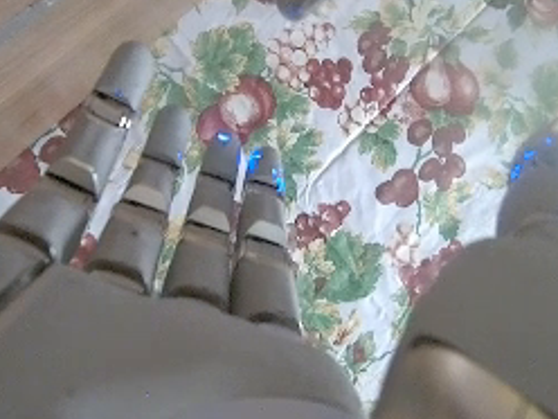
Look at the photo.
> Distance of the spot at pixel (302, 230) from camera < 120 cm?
Yes
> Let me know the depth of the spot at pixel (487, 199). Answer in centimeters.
60.8 cm
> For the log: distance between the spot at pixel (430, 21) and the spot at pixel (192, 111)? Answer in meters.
0.297 m
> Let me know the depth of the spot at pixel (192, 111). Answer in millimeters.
531 mm
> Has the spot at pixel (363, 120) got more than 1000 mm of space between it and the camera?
No
